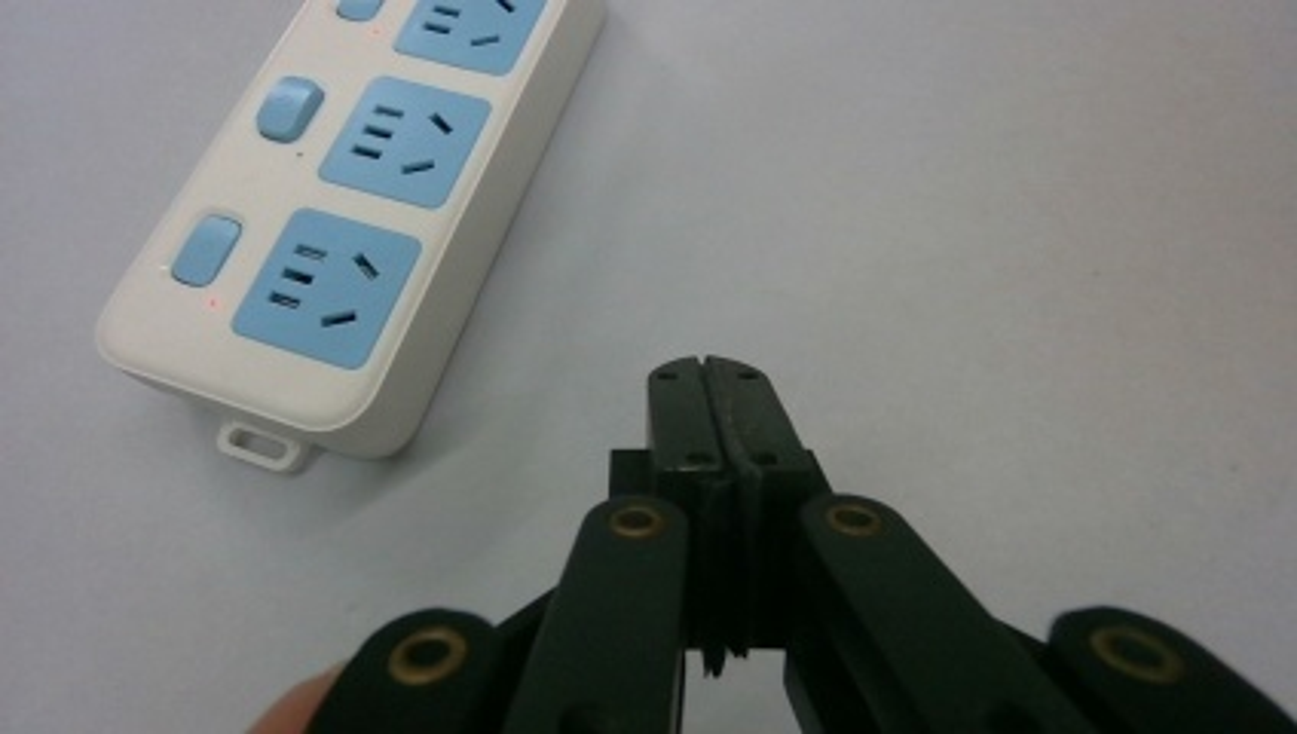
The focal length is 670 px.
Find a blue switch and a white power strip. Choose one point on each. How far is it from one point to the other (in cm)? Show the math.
Blue switch: pixel (289, 105), depth ≈ 16.6 cm
White power strip: pixel (289, 307), depth ≈ 15.0 cm
Offset across the image ≈ 5.3 cm
Depth offset = 16.6 - 15.0 = 1.6 cm
Total distance = √(offset across the image² + depth offset²) = √(5.3² + 1.6²) = 5.5 cm
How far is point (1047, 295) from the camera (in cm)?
17.8
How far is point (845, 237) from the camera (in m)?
0.186
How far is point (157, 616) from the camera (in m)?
0.154
